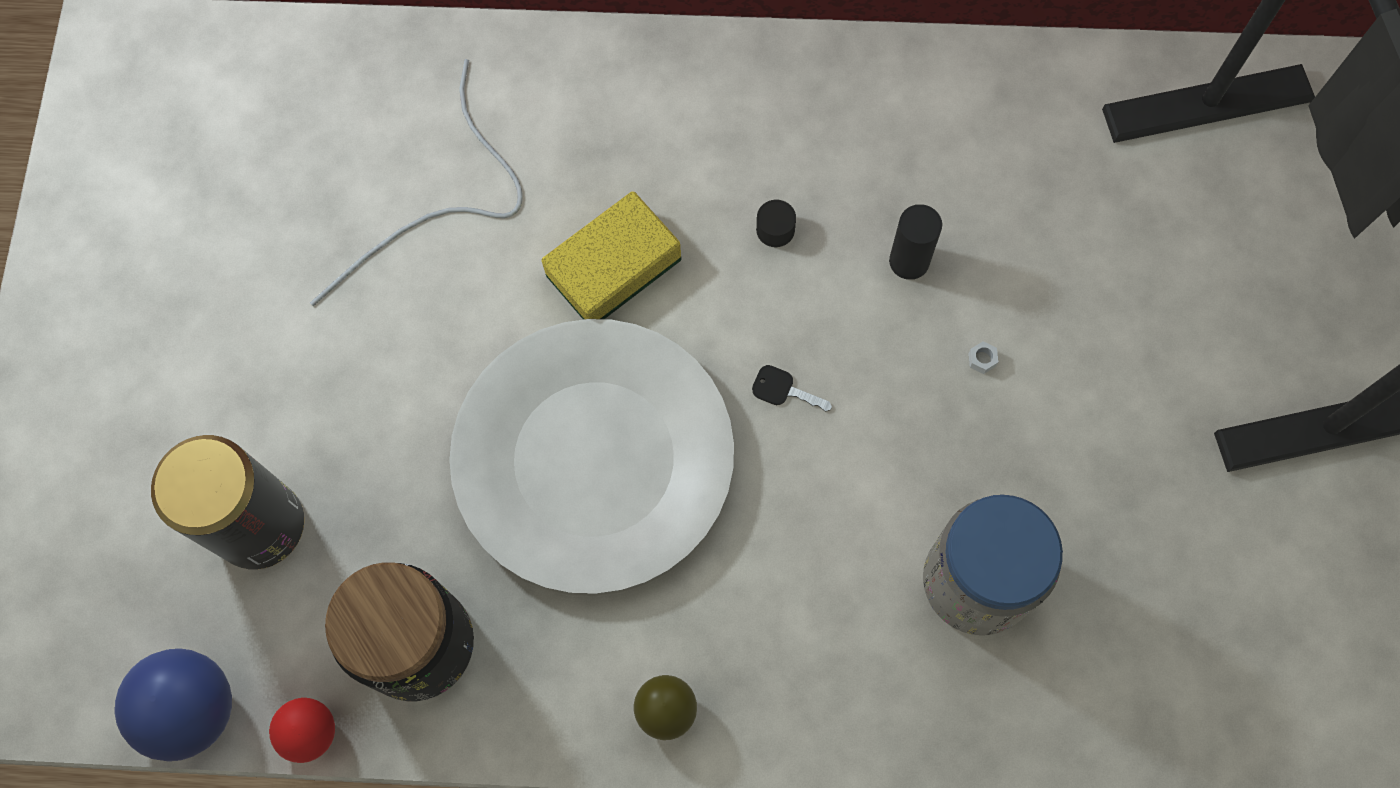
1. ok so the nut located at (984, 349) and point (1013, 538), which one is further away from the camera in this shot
nut located at (984, 349)
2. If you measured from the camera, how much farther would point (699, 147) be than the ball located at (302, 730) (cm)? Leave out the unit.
17.4
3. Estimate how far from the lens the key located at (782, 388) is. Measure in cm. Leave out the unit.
104.0
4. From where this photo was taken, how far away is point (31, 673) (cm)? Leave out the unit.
98.9
